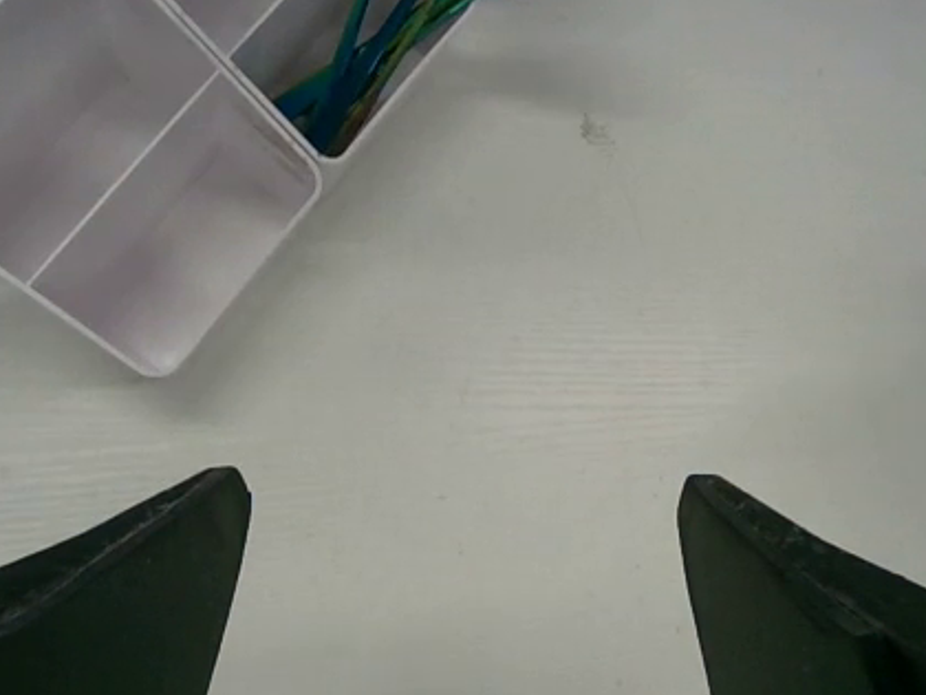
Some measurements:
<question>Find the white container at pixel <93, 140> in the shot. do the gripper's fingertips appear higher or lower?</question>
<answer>Lower.</answer>
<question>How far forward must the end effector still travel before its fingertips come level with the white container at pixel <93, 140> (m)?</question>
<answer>~0.212 m.</answer>
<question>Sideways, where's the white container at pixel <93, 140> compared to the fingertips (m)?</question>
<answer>0.156 m to the left.</answer>
